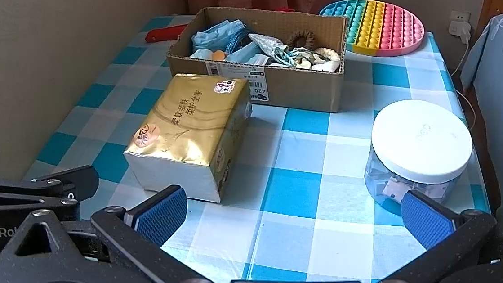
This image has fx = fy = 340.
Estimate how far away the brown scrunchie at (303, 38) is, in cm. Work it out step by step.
Actual size ≈ 4.2 cm
Edge pixels: (287, 40), (315, 39)
Apparent size = √((315 − 287)² + (40 − 39)²) = 28 px
Depth = focal length × actual size ÷ apparent size = 340 × 4.2 ÷ 28 = 51.0 cm
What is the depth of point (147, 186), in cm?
32.7
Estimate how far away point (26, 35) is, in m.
0.323
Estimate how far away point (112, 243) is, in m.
0.068
